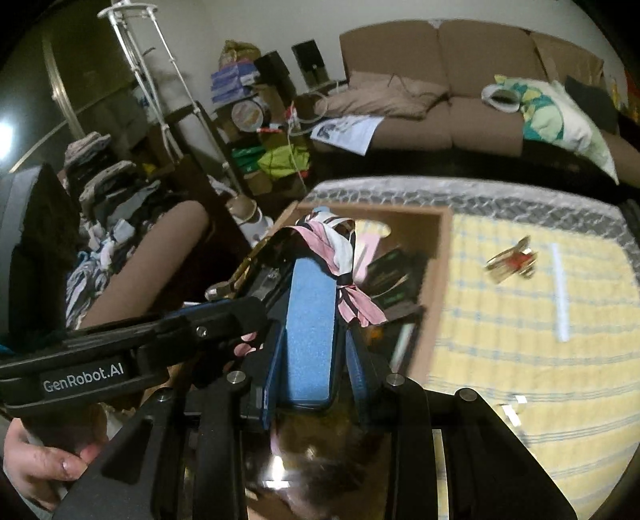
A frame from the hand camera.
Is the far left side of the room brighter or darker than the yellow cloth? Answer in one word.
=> Darker
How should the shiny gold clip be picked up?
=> Grip it gently by its sides.
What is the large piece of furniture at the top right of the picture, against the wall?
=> It is a brown sofa.
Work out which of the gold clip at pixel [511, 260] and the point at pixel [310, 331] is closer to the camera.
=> point at pixel [310, 331]
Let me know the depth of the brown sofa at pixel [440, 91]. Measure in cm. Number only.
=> 86.5
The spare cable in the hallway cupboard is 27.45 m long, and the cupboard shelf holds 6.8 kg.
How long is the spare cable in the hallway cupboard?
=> The spare cable is 27.45 m long.
